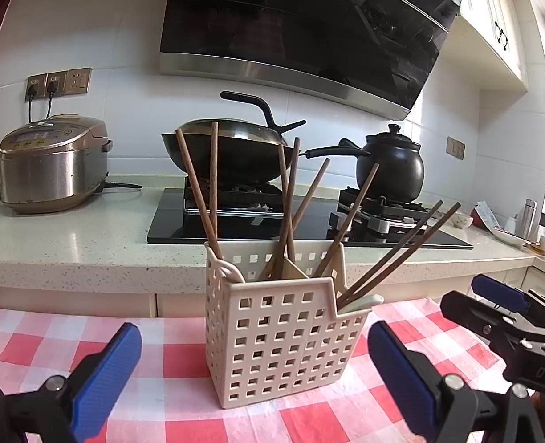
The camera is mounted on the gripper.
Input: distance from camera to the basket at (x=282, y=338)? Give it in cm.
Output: around 21.3cm
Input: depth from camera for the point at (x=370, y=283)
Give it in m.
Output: around 0.250m
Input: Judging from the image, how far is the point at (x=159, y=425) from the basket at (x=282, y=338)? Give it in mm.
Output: around 144mm
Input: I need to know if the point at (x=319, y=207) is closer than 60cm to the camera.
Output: no
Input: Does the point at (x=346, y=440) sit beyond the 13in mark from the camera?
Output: no
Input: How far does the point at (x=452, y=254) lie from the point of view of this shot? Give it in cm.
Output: around 54.0cm
